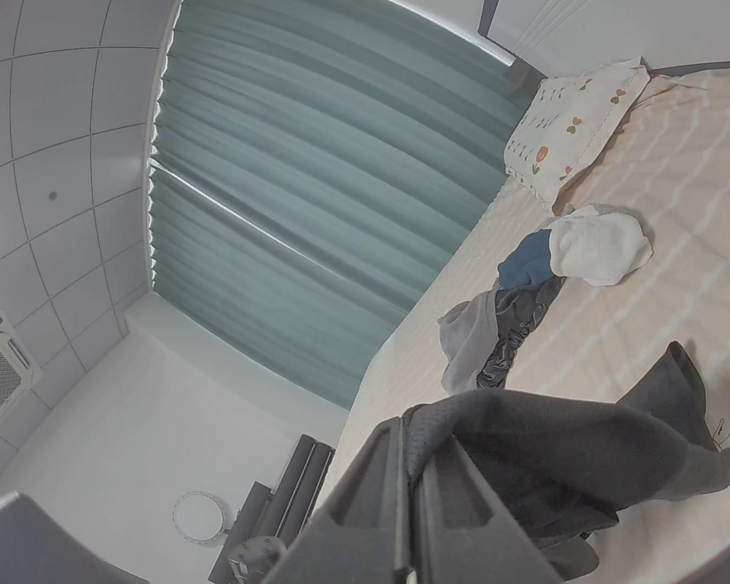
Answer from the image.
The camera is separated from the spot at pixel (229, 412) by 2800 mm.
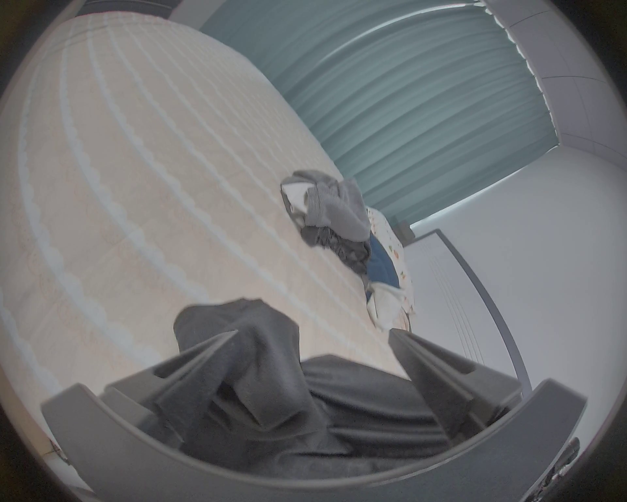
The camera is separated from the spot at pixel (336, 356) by 259 mm.
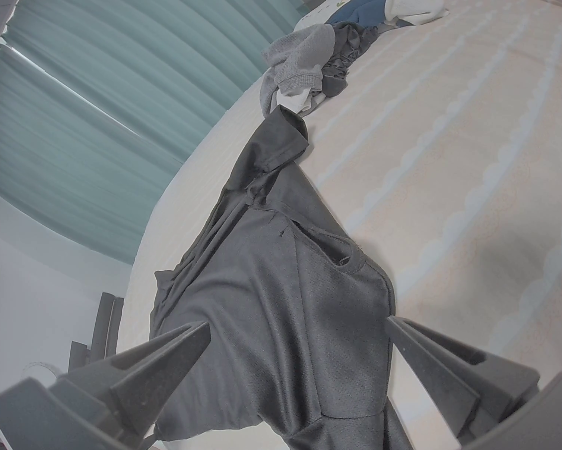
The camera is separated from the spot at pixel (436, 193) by 133 mm.
